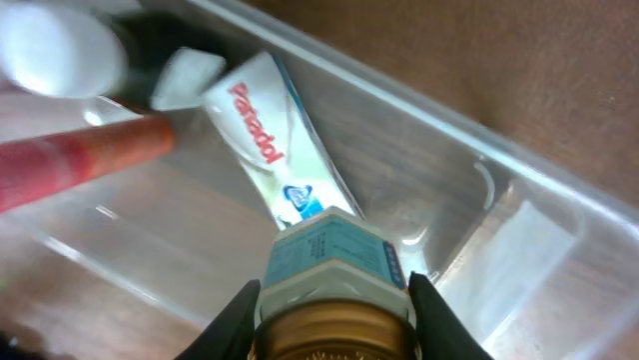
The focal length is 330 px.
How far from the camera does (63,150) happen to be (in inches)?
6.03

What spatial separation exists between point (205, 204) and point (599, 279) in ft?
0.901

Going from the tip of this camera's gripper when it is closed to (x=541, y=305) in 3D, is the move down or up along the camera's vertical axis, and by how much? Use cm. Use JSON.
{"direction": "down", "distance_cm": 5.2}

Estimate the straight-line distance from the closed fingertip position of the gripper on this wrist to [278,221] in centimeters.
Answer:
10.9

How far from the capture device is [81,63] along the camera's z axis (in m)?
0.111

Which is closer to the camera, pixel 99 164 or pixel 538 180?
pixel 99 164

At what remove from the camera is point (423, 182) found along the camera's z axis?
0.694 ft

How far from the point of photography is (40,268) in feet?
0.970

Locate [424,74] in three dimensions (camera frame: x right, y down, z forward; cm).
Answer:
(6.5, -6.3, 19.4)

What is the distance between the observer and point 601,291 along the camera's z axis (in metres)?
0.210

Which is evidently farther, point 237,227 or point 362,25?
point 237,227

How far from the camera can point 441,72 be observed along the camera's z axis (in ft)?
0.631

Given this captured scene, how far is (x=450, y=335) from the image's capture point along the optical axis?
0.204 feet

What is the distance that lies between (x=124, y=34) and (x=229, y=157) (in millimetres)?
111

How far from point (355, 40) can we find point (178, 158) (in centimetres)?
15.0

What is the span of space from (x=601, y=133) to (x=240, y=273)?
258 millimetres

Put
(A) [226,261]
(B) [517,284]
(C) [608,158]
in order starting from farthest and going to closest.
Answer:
(A) [226,261], (C) [608,158], (B) [517,284]

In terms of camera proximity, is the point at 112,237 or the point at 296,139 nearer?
the point at 296,139

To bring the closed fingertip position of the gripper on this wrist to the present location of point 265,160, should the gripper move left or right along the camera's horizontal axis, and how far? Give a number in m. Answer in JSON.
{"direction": "left", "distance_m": 0.030}

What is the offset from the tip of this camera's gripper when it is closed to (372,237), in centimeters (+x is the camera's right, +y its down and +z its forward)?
(1.7, -1.8, 0.0)

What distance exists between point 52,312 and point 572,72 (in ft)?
1.510

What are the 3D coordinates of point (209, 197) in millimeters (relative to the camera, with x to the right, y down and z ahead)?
(-80, 14, 243)

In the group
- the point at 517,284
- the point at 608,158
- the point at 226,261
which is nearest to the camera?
the point at 517,284

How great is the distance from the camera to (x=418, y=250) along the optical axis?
0.737 ft

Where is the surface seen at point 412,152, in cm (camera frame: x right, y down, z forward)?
(6.2, -1.7, 20.8)

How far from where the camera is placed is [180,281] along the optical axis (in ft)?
0.886

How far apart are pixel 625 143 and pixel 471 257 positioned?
109 mm
